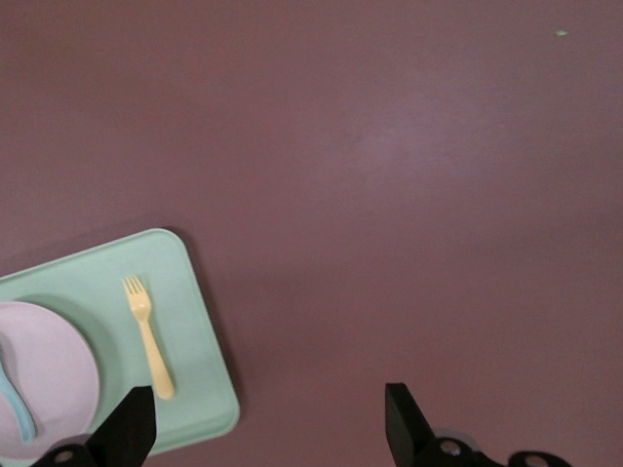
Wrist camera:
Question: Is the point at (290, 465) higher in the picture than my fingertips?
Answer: no

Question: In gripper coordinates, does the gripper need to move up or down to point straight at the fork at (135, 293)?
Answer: down

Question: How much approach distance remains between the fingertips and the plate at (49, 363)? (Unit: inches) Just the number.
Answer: 12.4

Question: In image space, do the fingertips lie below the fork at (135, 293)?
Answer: yes

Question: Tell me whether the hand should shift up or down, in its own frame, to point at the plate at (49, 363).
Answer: down

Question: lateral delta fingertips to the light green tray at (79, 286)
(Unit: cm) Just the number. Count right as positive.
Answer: -25.2

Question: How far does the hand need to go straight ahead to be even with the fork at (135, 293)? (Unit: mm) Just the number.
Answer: 315

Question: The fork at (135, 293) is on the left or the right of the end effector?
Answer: left

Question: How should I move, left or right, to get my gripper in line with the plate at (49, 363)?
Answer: left

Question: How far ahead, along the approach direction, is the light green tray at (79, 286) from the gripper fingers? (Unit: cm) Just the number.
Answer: 32.0

